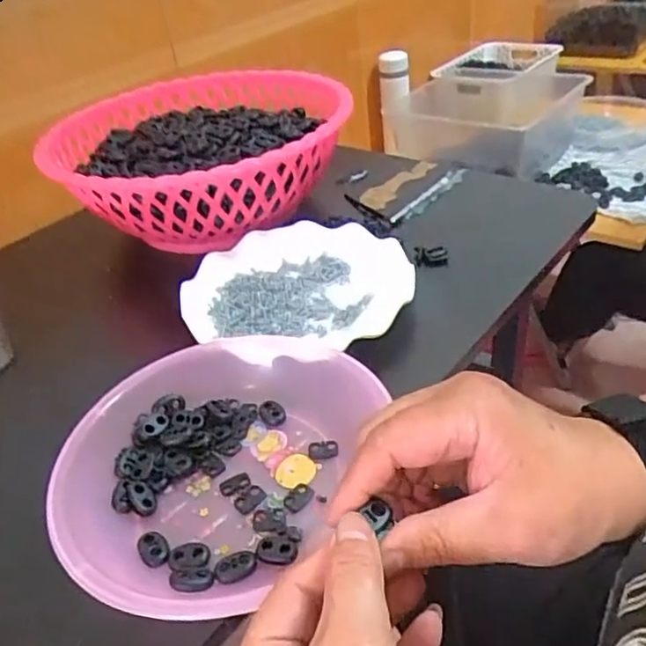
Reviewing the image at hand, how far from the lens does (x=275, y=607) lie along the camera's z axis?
0.229 metres

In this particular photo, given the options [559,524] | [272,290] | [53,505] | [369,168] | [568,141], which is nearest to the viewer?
[559,524]

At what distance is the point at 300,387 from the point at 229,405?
0.165 feet

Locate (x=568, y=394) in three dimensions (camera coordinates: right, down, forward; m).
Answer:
(0.537, 0.157, 1.339)

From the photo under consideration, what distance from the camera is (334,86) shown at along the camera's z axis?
62.9 centimetres

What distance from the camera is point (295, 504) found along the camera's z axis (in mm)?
348

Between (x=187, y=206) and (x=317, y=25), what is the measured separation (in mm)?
784

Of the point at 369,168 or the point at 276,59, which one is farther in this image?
the point at 276,59

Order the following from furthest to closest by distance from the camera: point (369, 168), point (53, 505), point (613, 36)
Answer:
point (613, 36) → point (369, 168) → point (53, 505)

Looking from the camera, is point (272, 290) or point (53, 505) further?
point (272, 290)

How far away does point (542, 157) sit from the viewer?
3.785 ft

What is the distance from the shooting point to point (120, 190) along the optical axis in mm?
498

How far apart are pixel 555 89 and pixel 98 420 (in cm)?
132.3

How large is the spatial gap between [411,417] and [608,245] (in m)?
0.846

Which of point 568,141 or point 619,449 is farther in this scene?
point 568,141

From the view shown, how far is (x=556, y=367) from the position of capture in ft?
4.386

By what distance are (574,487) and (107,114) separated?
0.602 metres

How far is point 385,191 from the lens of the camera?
650 millimetres

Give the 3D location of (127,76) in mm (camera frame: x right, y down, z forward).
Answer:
(-276, -348, 861)

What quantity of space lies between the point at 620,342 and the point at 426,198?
963 mm

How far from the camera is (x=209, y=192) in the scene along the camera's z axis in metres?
0.502

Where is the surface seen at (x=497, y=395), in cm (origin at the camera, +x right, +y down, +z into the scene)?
(7.0, 2.9, 24.5)

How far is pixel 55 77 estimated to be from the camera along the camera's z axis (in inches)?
33.92
